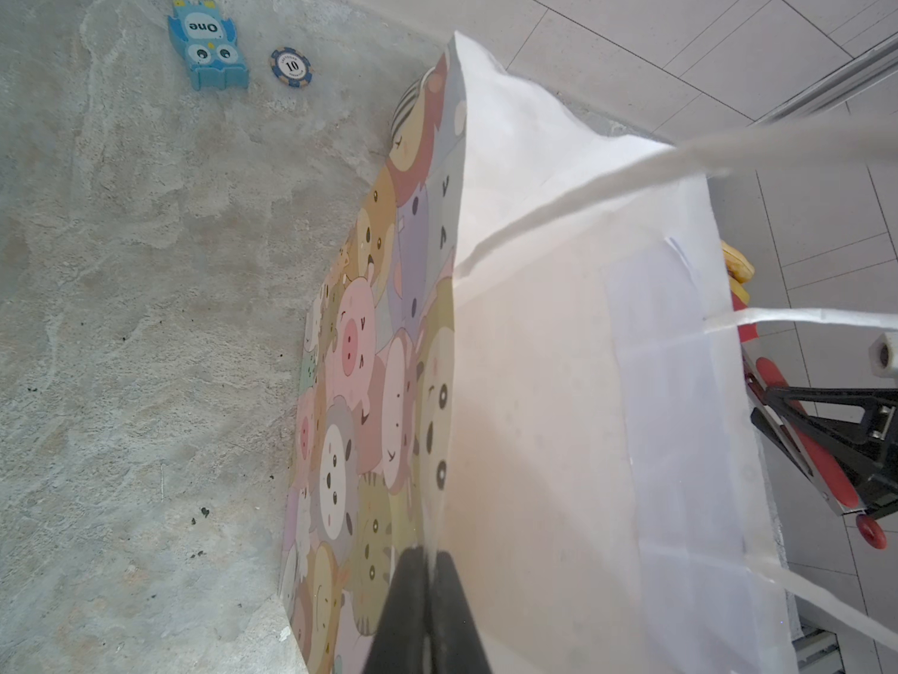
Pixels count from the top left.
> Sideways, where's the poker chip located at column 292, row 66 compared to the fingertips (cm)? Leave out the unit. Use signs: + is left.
+12.2
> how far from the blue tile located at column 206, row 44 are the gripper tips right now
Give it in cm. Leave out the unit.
42.0
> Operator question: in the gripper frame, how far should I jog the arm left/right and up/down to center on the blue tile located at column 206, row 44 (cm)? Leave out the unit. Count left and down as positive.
+18.0, -14.0
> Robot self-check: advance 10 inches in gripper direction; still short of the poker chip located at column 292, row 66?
Yep
